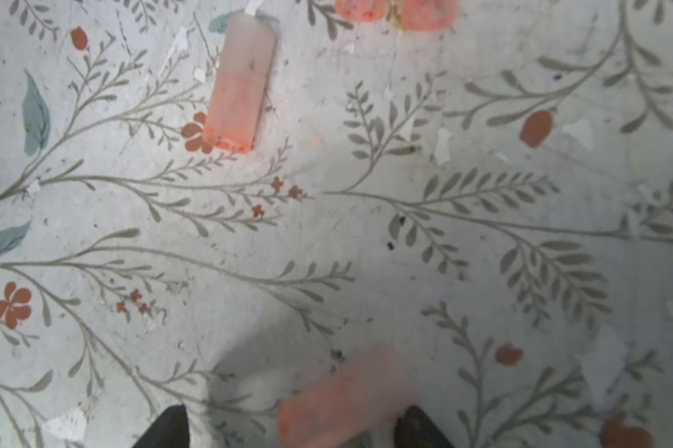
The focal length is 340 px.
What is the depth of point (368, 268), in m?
0.102
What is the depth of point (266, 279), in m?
0.107
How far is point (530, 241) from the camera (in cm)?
9.6
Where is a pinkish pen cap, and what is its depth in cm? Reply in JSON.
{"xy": [344, 404], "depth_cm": 10.0}
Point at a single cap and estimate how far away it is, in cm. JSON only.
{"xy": [240, 85], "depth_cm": 10.5}
